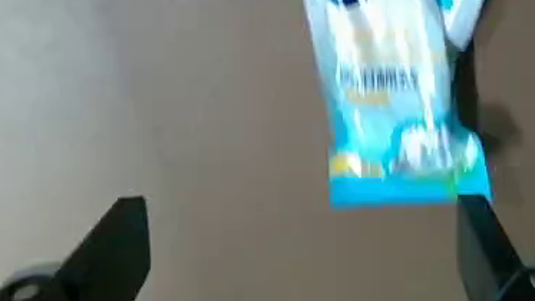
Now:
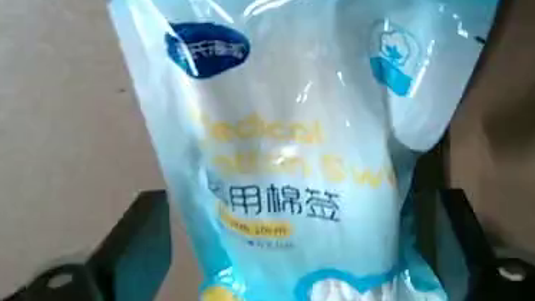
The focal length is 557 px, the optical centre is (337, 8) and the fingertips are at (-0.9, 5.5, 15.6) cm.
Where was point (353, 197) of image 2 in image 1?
[425, 73]
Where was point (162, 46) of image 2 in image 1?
out of view
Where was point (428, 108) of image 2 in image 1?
[463, 18]
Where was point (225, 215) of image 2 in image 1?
[352, 92]
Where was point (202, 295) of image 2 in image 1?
[331, 162]
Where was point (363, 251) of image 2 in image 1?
[432, 107]
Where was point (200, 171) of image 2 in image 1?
[337, 68]
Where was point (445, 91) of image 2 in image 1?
[471, 8]
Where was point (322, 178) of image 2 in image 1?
[407, 63]
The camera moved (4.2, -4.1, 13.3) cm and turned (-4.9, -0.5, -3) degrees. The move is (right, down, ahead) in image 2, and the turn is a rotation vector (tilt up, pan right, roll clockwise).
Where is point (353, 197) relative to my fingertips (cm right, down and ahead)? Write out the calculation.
Same point in image 1: (425, 73)
Lens distortion: small
With the camera's turn undone = (425, 73) rotated by (4.9, 0.5, 3) degrees = (427, 30)
Disparity in y = 30 − 197 = -167 px
Pixels from centre = 30 − 8 = 22 px
Depth = (focal length × move down − pixels from centre × move ahead) ÷ disparity = (557 × (-4.1) − 22 × 13.3) ÷ (-167) = (-2283.7 − 292.6) ÷ (-167) = -2576.3 ÷ (-167) = 15.4 cm
Right of the camera = (x − centre x) × depth ÷ focal length = (353 − 337) × 15.4 ÷ 557 = 0.4 cm
Down from the camera = (y − centre y) × depth ÷ focal length = (197 − 8) × 15.4 ÷ 557 = 5.2 cm
Offset = (right, down, depth) − fingertips = (0.4, 5.2, 15.4) − (-0.9, 5.5, 15.6) = (1.3, -0.3, -0.2) cm
Would the fingertips close on that exact spot? yes
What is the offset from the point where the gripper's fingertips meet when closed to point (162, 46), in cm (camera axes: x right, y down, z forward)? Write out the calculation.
Same point in image 1: out of view, so can't triangulate
Estimated depth ≈ 14.2 cm
Right of the camera = (x − centre x) × depth ÷ focal length = (162 − 337) × 14.2 ÷ 557 = -4.5 cm
Down from the camera = (y − centre y) × depth ÷ focal length = (46 − 8) × 14.2 ÷ 557 = 1.0 cm
Offset = (right, down, depth) − fingertips = (-4.5, 1.0, 14.2) − (-0.9, 5.5, 15.6) = (-3.6, -4.5, -1.4) cm
Would the fingertips close on that exact spot? no
